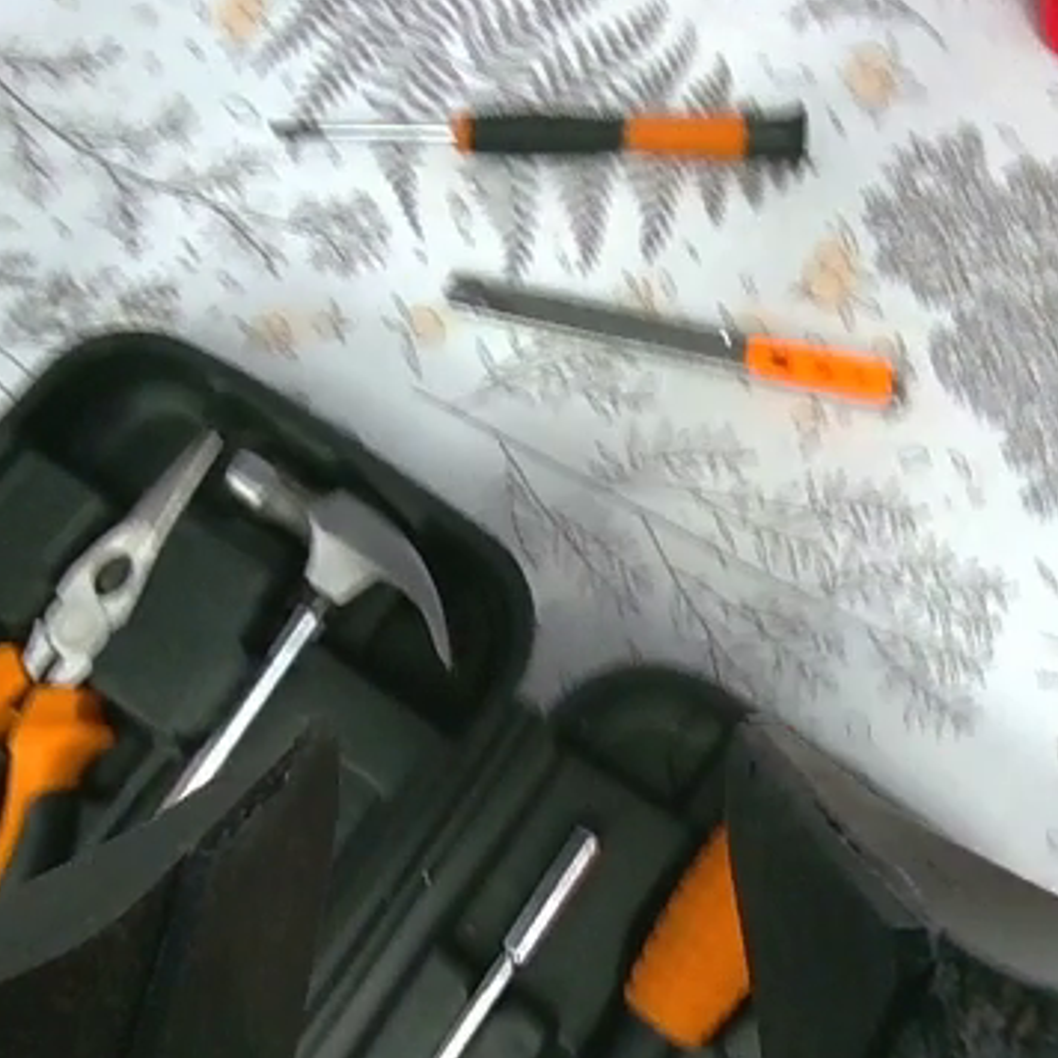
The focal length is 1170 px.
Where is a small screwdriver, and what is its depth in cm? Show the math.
Pixel: (500, 135)
Edges: (277, 135), (803, 135)
Span in pixels = 803 - 277 = 526 px
Real span ~ 14.3 cm
Depth = focal length * real span / span in pixels = 1170 * 14.3 / 526 = 31.8 cm
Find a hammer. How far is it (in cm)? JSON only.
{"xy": [355, 545], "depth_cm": 28.2}
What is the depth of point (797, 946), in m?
0.110
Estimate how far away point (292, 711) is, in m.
0.278
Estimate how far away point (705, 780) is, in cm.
28.9
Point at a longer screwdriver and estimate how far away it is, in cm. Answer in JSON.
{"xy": [685, 991], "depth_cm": 26.2}
